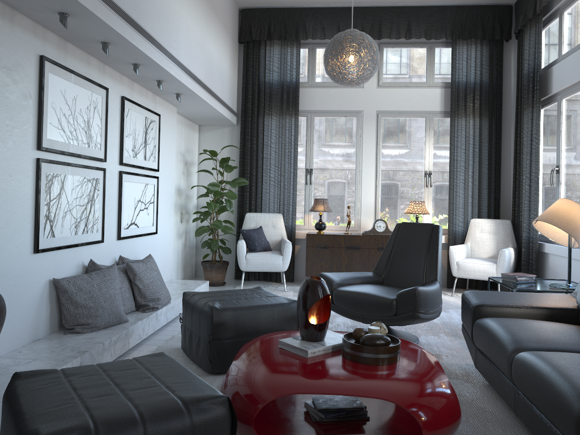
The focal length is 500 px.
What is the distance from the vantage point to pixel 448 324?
13.2 ft

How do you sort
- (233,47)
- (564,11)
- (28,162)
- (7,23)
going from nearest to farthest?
(7,23) < (28,162) < (564,11) < (233,47)

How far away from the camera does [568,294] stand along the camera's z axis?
3.01m

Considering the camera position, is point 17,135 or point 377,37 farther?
point 377,37

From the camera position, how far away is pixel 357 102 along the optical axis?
19.9 feet

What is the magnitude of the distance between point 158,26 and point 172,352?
2.17 metres

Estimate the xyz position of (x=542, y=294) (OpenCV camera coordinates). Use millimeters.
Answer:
(1517, 583, 3018)

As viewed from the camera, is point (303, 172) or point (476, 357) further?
point (303, 172)

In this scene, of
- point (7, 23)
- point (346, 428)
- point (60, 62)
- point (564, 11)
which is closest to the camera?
point (346, 428)

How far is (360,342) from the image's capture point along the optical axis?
80.2 inches

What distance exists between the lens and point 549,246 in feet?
15.9

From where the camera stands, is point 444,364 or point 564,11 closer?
point 444,364

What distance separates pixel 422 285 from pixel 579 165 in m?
2.07

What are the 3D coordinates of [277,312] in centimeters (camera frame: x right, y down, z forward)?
(-7, 66, 289)

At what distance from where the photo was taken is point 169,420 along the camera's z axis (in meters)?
1.36

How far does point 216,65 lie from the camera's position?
200 inches

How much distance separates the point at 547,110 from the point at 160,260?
4187 mm

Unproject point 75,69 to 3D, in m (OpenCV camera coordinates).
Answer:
(-1.34, -0.79, 3.12)

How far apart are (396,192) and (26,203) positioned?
4306mm

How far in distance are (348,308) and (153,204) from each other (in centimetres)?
205

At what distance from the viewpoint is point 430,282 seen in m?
3.53

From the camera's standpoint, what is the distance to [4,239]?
2.50 m

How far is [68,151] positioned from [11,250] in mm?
735
